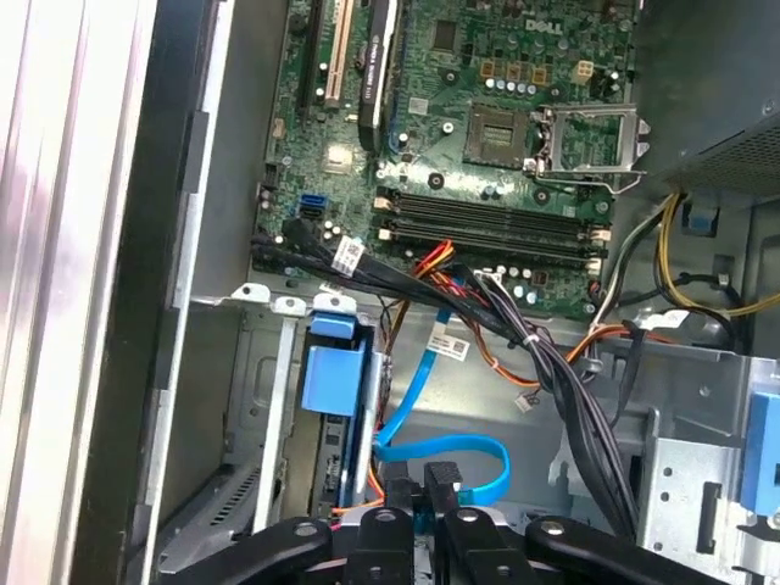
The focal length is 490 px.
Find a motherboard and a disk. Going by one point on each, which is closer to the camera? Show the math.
Motherboard: pixel (488, 122), depth ~ 33.9 cm
Disk: pixel (332, 382), depth ~ 19.6 cm
Depths: 19.6 < 33.9
Answer: disk
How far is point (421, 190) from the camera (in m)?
0.340
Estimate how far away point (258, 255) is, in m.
0.329
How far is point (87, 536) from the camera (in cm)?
17.7
